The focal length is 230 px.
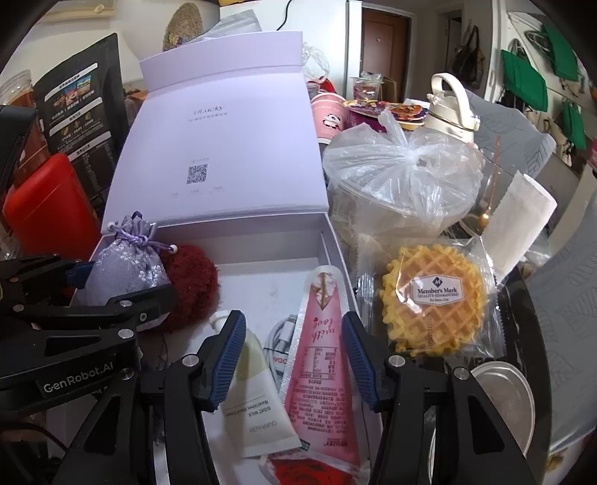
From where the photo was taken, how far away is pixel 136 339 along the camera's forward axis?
0.07 metres

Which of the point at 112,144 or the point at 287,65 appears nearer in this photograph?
the point at 112,144

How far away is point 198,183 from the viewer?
18.2 centimetres

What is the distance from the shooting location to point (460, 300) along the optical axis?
0.13 metres

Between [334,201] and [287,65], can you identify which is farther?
[287,65]

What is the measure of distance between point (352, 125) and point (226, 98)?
0.611 feet

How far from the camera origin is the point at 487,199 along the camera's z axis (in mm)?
238

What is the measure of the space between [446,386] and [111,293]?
0.592 feet

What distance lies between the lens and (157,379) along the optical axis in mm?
65

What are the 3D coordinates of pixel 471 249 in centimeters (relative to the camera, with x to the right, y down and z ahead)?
(15.2, -0.5, 15.4)

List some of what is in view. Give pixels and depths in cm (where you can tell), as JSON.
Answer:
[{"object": "pink sachet", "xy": [321, 358], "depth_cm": 12.3}, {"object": "white cable", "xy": [280, 332]}, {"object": "hand cream tube", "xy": [258, 407], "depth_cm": 11.2}]

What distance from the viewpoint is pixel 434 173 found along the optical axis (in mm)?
153

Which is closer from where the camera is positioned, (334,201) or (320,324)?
(320,324)

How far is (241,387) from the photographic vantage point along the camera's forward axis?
4.76 inches

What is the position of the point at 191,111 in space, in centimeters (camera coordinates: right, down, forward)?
(-11.5, -16.2, 20.5)

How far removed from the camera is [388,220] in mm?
155

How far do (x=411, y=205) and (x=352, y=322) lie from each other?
9.4 cm

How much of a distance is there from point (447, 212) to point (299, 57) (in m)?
0.26
